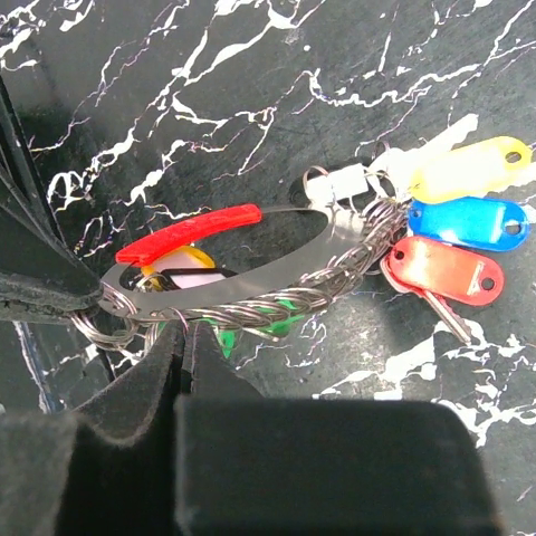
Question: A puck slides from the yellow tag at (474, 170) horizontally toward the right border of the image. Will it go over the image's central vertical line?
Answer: no

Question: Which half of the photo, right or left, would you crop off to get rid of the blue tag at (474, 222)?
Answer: right

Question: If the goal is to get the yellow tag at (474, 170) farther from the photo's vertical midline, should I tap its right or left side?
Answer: left

